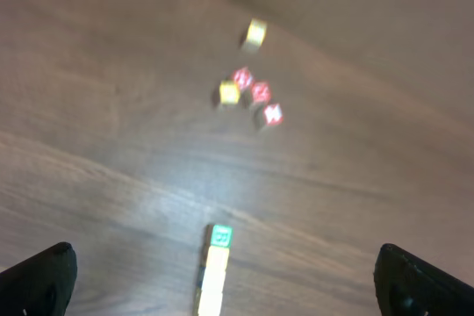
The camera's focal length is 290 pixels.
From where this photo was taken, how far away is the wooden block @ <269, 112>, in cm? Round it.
48 centimeters

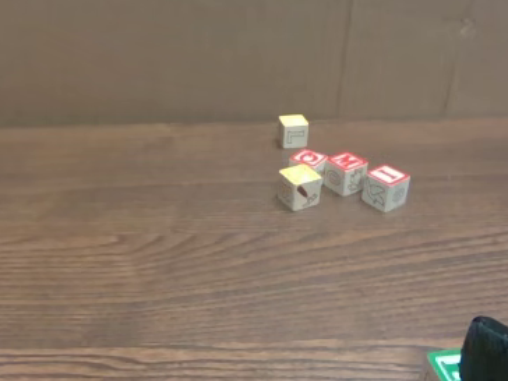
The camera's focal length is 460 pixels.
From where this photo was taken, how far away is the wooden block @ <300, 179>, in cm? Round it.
42 centimeters

